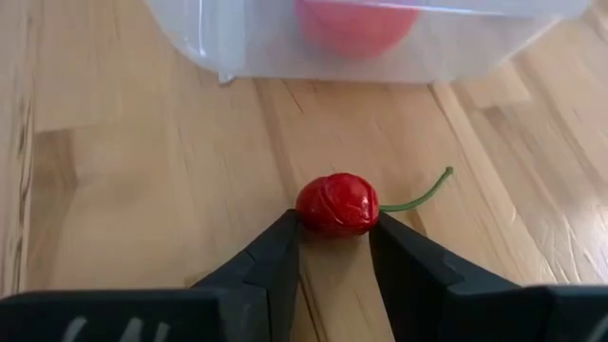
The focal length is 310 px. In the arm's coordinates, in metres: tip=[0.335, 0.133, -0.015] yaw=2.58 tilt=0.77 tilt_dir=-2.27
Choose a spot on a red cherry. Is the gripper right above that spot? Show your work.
Red cherry: at (337, 201)
Going straight down, the gripper lands at: (338, 225)
Offset right in the picture ≈ -0.004 m
Offset up in the picture ≈ 0.002 m
Picture right, in the arm's axes = (cos(yaw), sin(yaw)) = (cos(2.58), sin(2.58)) = (-0.846, 0.533)
Picture up, in the arm's axes = (-sin(yaw), cos(yaw)) = (-0.533, -0.846)
Move = offset right × picture right + offset up × picture up = -0.004 × (-0.846, 0.533) + 0.002 × (-0.533, -0.846) = (0.002, -0.004) m
Target = tip + move = (0.335, 0.133) + (0.002, -0.004) = (0.337, 0.129) m
Length of the move = √(0.002² + (-0.004)²) = 0.004 m
Lined up (within 0.02 m)? 0.004 < 0.02, so yes
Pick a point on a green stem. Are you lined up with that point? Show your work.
Green stem: at (419, 200)
Going straight down, the gripper lands at: (338, 225)
Offset right in the picture ≈ 0.034 m
Offset up in the picture ≈ 0.012 m
Picture right, in the arm's axes = (cos(yaw), sin(yaw)) = (cos(2.58), sin(2.58)) = (-0.846, 0.533)
Picture up, in the arm's axes = (-sin(yaw), cos(yaw)) = (-0.533, -0.846)
Move = offset right × picture right + offset up × picture up = 0.034 × (-0.846, 0.533) + 0.012 × (-0.533, -0.846) = (-0.035, 0.008) m
Target = tip + move = (0.335, 0.133) + (-0.035, 0.008) = (0.300, 0.141) m
Length of the move = √((-0.035)² + 0.008²) = 0.036 m
Lined up (within 0.02 m)? 0.036 ≥ 0.02, so no
